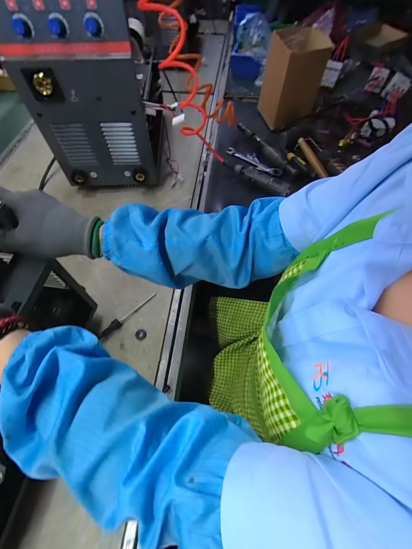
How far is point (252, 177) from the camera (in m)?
0.700
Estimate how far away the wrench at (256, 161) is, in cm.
78.0
